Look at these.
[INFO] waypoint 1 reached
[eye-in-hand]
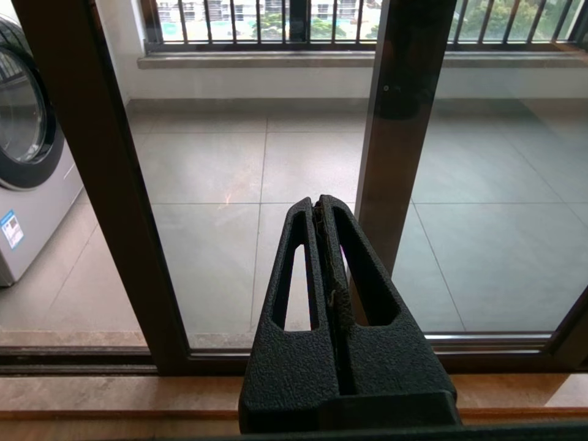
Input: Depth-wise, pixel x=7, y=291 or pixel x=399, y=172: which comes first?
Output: Comparing how far pixel x=7, y=291 and pixel x=399, y=172 are from the camera, the nearer is pixel x=399, y=172.
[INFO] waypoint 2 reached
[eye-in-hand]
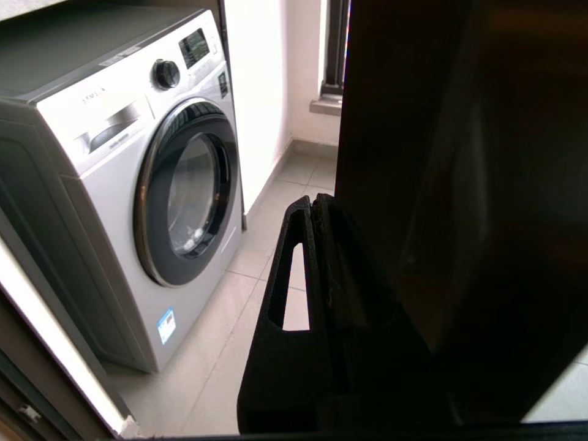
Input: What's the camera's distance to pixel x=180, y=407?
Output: Relative to the camera, pixel x=180, y=407 sits at a depth of 108.2 centimetres.
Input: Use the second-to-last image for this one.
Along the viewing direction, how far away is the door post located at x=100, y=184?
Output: The camera is separated from the door post located at x=100, y=184 by 58.3 centimetres.
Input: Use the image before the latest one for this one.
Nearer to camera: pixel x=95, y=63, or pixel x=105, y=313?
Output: Of pixel x=105, y=313 and pixel x=95, y=63, the one nearer the lens is pixel x=95, y=63.
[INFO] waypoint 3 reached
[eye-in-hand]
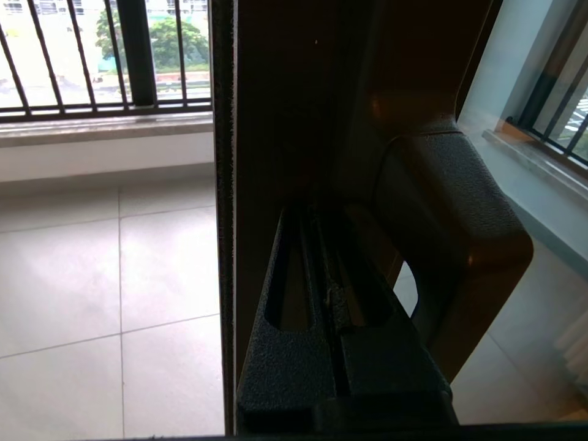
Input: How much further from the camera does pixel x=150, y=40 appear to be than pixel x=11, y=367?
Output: Pixel x=150, y=40 is farther from the camera than pixel x=11, y=367 by 48.7 centimetres.
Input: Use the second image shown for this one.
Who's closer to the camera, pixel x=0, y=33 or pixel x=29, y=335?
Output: Between pixel x=29, y=335 and pixel x=0, y=33, the nearer to the camera turns out to be pixel x=29, y=335.
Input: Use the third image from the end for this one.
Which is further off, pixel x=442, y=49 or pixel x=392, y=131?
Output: Looking at pixel x=442, y=49 and pixel x=392, y=131, the one further back is pixel x=392, y=131.
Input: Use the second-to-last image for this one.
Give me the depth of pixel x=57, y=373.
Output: The distance between the lens and pixel x=57, y=373 is 70.6 centimetres.
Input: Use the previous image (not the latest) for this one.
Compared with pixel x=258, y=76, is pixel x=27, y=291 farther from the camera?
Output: no
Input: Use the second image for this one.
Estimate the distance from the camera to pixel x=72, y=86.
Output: Looking through the camera, pixel x=72, y=86 is about 64.0 centimetres away.
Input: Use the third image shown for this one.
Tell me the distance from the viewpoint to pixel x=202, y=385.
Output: From where the picture was taken, pixel x=202, y=385 is about 113.9 centimetres away.
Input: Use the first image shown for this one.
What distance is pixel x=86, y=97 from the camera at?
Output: From the look of it, pixel x=86, y=97 is 49.5 centimetres from the camera.
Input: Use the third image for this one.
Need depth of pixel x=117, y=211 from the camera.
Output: From the look of it, pixel x=117, y=211 is 163.2 centimetres from the camera.
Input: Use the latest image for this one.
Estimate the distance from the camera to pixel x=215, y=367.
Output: Relative to the camera, pixel x=215, y=367 sits at a depth of 118.4 centimetres.
